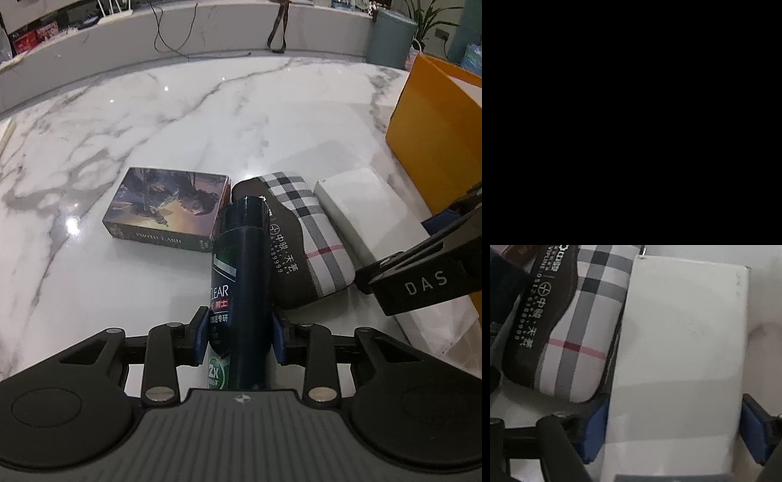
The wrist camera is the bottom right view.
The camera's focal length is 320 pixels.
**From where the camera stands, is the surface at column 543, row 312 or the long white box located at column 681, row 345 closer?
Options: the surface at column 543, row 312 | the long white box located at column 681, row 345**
the long white box located at column 681, row 345

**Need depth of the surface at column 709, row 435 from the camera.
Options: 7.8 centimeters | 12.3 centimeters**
12.3 centimeters

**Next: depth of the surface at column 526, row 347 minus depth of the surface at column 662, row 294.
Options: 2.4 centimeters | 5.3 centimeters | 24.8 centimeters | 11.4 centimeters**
2.4 centimeters

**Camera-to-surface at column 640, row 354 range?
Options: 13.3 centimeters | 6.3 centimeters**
13.3 centimeters

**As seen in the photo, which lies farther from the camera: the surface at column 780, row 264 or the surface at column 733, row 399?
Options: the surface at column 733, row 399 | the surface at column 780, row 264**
the surface at column 780, row 264

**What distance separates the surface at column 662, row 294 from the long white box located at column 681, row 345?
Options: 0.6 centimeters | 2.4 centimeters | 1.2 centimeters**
2.4 centimeters

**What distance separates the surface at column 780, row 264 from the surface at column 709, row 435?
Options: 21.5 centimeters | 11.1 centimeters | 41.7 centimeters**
11.1 centimeters

